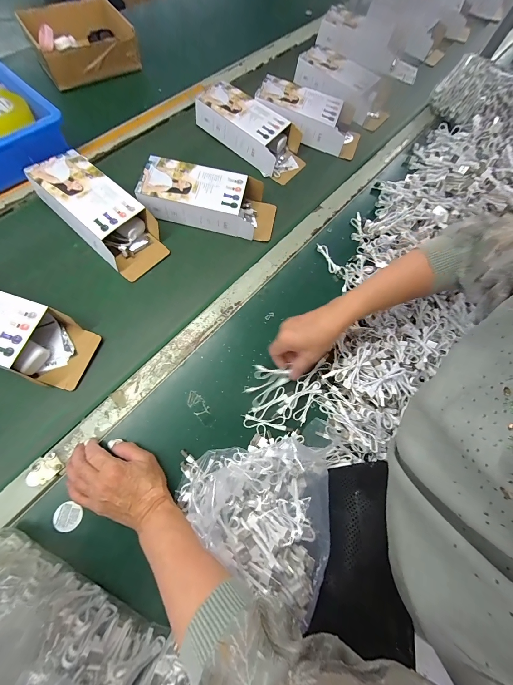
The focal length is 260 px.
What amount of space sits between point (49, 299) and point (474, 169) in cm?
77.8

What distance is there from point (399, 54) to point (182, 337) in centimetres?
101.3

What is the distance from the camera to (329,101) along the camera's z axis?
0.59 meters

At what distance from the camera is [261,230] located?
0.52 meters

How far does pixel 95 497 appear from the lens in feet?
0.99

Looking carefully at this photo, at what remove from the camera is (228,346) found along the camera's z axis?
427mm

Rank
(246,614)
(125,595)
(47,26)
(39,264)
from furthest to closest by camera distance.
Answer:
1. (47,26)
2. (39,264)
3. (125,595)
4. (246,614)

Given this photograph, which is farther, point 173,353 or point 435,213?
point 435,213

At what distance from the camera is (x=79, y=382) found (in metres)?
0.39

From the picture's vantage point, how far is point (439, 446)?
25.2cm

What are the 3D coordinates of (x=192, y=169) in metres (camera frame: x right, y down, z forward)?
(-0.120, -0.321, 0.481)

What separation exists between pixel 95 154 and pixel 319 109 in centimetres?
49.3

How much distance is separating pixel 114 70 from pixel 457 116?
2.724 feet

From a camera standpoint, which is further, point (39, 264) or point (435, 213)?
point (435, 213)

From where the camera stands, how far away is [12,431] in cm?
35.6

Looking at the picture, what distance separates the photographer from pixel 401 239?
1.535 feet

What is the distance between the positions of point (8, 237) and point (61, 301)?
6.16 inches

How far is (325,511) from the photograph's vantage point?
11.94 inches

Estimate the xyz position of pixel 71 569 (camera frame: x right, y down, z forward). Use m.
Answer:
(-0.224, 0.276, 0.301)

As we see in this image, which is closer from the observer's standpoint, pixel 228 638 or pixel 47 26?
pixel 228 638

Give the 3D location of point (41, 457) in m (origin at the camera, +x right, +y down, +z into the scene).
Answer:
(-0.299, 0.161, 0.348)

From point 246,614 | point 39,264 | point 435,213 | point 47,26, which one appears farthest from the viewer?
point 47,26

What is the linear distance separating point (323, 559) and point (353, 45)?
1.17 m
